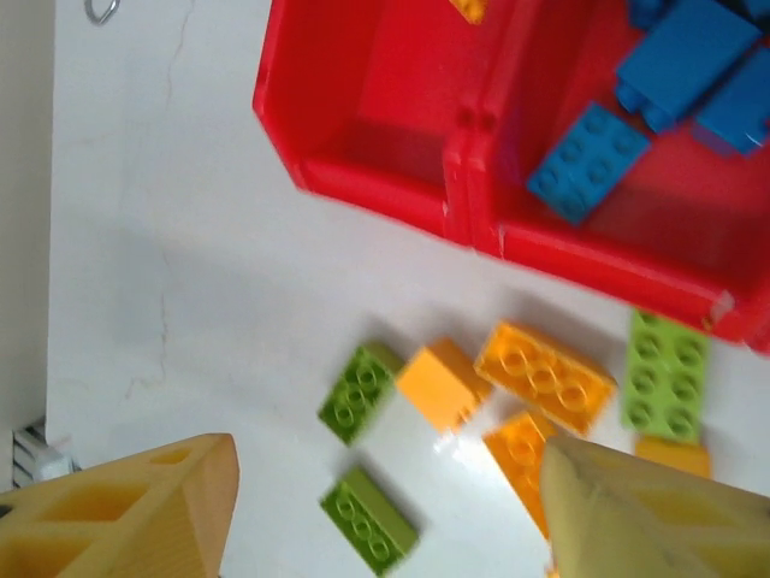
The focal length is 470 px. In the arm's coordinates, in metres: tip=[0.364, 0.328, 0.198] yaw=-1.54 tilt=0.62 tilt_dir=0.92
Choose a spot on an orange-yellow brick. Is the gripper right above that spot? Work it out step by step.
Orange-yellow brick: pixel (533, 366)
Going straight down, the gripper lands at: (553, 325)
Gap right in the picture: about -0.006 m
Gap up in the picture: about -0.019 m
Picture right, in the arm's axes = (cos(yaw), sin(yaw)) = (cos(-1.54), sin(-1.54)) = (0.031, -1.000)
Picture up, in the arm's axes = (-sin(yaw), cos(yaw)) = (1.000, 0.031)
Move = gap right * picture right + gap up * picture up = -0.006 * (0.031, -1.000) + (-0.019) * (1.000, 0.031) = (-0.019, 0.005) m
New position = tip + move = (0.364, 0.328) + (-0.019, 0.005) = (0.345, 0.333) m
Distance to move = sqrt((-0.019)^2 + 0.005^2) = 0.01965 m
Lined up (within 0.02 m)? 0.01965 < 0.02, so yes
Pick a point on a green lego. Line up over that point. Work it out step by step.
Green lego: pixel (667, 352)
Going straight down, the gripper lands at: (553, 325)
Gap right in the picture: about 0.053 m
Gap up in the picture: about -0.006 m
Picture right, in the arm's axes = (cos(yaw), sin(yaw)) = (cos(-1.54), sin(-1.54)) = (0.031, -1.000)
Picture up, in the arm's axes = (-sin(yaw), cos(yaw)) = (1.000, 0.031)
Move = gap right * picture right + gap up * picture up = 0.053 * (0.031, -1.000) + (-0.006) * (1.000, 0.031) = (-0.004, -0.053) m
New position = tip + move = (0.364, 0.328) + (-0.004, -0.053) = (0.360, 0.275) m
Distance to move = sqrt((-0.004)^2 + (-0.053)^2) = 0.053 m
Lined up to begin with (within 0.02 m)? 0.053 >= 0.02, so no
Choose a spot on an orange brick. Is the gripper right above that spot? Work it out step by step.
Orange brick: pixel (439, 382)
Going straight down, the gripper lands at: (553, 325)
Gap right in the picture: about -0.053 m
Gap up in the picture: about -0.031 m
Picture right, in the arm's axes = (cos(yaw), sin(yaw)) = (cos(-1.54), sin(-1.54)) = (0.031, -1.000)
Picture up, in the arm's axes = (-sin(yaw), cos(yaw)) = (1.000, 0.031)
Move = gap right * picture right + gap up * picture up = -0.053 * (0.031, -1.000) + (-0.031) * (1.000, 0.031) = (-0.033, 0.052) m
New position = tip + move = (0.364, 0.328) + (-0.033, 0.052) = (0.331, 0.380) m
Distance to move = sqrt((-0.033)^2 + 0.052^2) = 0.062 m
Lined up (within 0.02 m)? 0.062 >= 0.02, so no
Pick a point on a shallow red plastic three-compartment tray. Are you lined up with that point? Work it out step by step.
Shallow red plastic three-compartment tray: pixel (402, 111)
Going straight down, the gripper lands at: (553, 325)
Gap right in the picture: about -0.090 m
Gap up in the picture: about 0.123 m
Picture right, in the arm's axes = (cos(yaw), sin(yaw)) = (cos(-1.54), sin(-1.54)) = (0.031, -1.000)
Picture up, in the arm's axes = (-sin(yaw), cos(yaw)) = (1.000, 0.031)
Move = gap right * picture right + gap up * picture up = -0.090 * (0.031, -1.000) + 0.123 * (1.000, 0.031) = (0.120, 0.094) m
New position = tip + move = (0.364, 0.328) + (0.120, 0.094) = (0.484, 0.422) m
Distance to move = sqrt(0.120^2 + 0.094^2) = 0.152 m
Lined up (within 0.02 m)? 0.152 >= 0.02, so no
